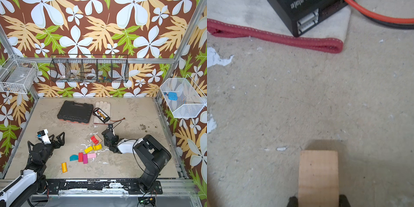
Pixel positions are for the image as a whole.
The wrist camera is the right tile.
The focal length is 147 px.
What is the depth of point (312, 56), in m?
0.130
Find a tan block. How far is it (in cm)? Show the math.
Location: (318, 170)
Edges: (297, 201), (339, 201)
Span in the image = 339 − 297 = 42 px
Physical span ≈ 2.5 cm
Depth = focal length × physical span / span in the image = 147 × 2.5 / 42 = 8.8 cm
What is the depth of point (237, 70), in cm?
12.8
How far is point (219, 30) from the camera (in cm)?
13.3
